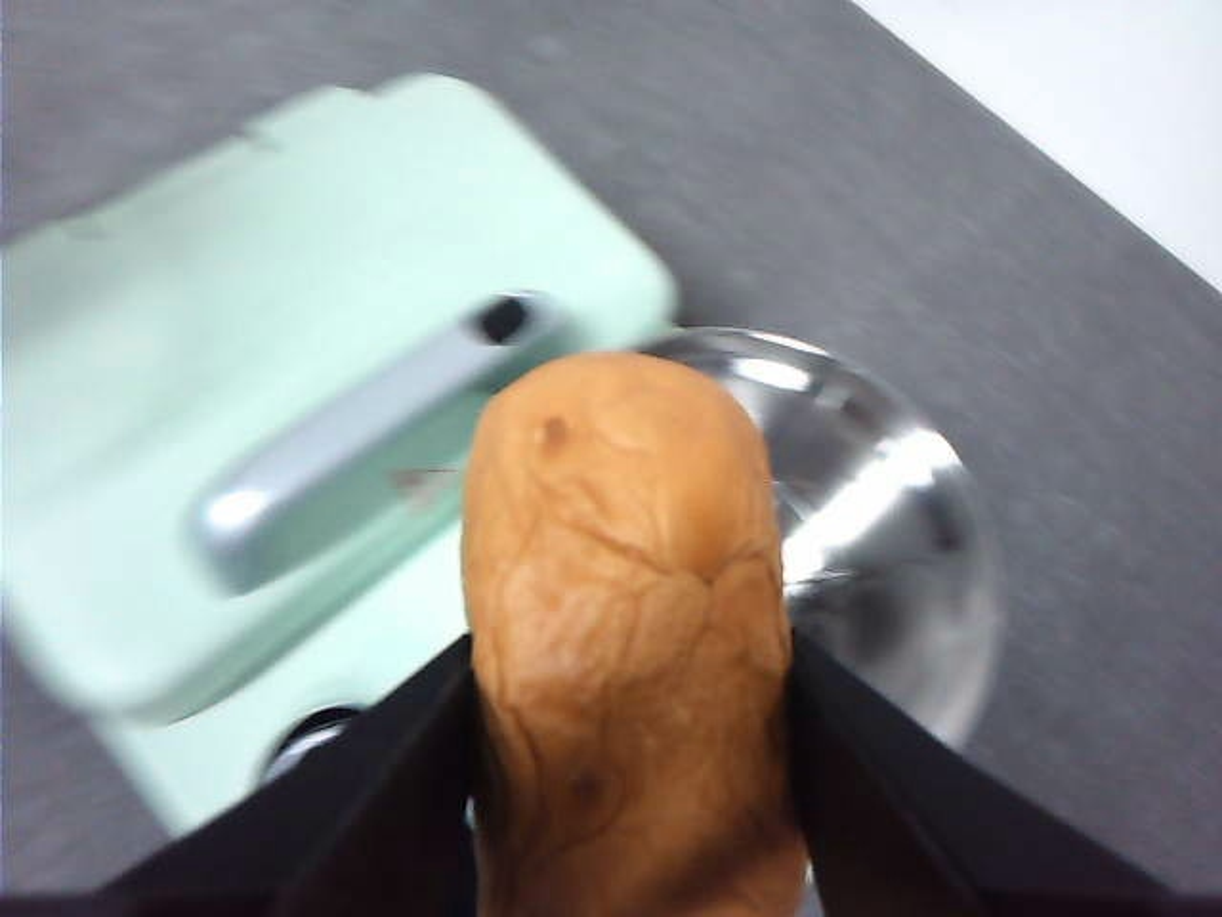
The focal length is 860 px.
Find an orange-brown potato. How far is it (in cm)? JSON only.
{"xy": [621, 553], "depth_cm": 9.9}
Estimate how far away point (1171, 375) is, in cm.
48.7
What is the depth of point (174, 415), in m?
0.295
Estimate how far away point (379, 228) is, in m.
0.339
